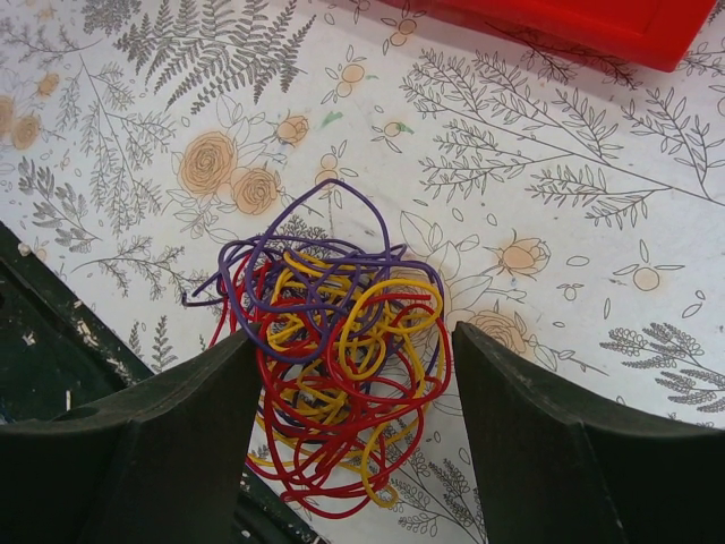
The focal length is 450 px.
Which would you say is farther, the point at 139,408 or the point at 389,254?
the point at 389,254

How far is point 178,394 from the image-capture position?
8.5 cm

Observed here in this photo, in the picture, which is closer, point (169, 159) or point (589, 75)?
point (589, 75)

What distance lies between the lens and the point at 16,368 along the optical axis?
28.6 centimetres

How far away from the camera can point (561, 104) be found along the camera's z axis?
198mm

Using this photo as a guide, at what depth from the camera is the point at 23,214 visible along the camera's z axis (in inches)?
12.13

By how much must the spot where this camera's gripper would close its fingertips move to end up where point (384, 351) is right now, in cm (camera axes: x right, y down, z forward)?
(1.0, 1.0, 2.5)

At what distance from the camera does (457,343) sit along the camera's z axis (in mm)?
149

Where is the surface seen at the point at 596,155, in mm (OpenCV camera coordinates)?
(100, -52, 189)

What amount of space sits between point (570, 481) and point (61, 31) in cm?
43.2

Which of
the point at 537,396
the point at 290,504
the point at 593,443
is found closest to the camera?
the point at 593,443

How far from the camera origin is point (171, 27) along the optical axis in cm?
29.3

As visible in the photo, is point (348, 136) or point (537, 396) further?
point (348, 136)

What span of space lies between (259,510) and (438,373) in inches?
4.44

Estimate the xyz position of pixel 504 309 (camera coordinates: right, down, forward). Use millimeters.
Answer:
(60, 14, 189)

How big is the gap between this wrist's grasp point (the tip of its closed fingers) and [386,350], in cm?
3.4

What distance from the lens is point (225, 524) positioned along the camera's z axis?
108 millimetres

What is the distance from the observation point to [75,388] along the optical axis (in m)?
0.268

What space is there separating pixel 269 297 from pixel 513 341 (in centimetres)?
10.6

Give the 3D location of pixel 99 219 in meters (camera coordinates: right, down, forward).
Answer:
(-0.168, -0.037, 0.282)

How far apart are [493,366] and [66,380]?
0.274 meters

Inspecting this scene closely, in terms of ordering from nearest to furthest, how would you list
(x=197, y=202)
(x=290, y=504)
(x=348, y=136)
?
1. (x=290, y=504)
2. (x=348, y=136)
3. (x=197, y=202)

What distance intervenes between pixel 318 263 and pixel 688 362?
0.144 m

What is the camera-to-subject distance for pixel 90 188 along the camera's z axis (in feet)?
0.952

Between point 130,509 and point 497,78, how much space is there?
0.713 feet

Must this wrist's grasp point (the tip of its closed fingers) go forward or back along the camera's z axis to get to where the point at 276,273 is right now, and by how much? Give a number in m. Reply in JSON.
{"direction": "forward", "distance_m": 0.044}

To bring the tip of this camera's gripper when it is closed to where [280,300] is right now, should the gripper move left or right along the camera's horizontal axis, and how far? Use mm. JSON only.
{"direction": "left", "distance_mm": 33}
